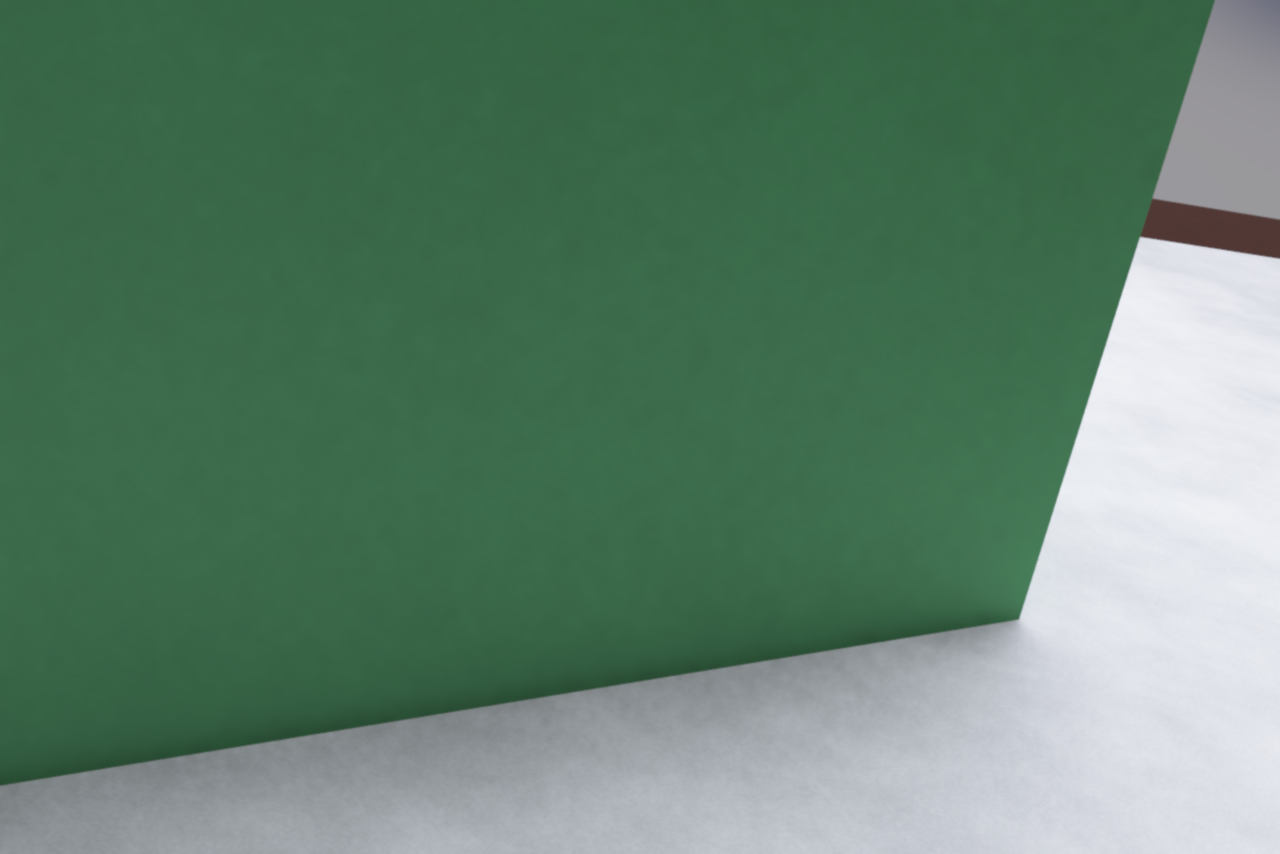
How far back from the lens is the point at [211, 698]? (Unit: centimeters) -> 34.4
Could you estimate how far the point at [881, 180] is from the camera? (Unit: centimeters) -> 39.3
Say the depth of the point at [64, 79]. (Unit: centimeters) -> 28.1
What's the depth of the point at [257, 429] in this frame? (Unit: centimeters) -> 32.7
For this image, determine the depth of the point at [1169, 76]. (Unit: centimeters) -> 43.6
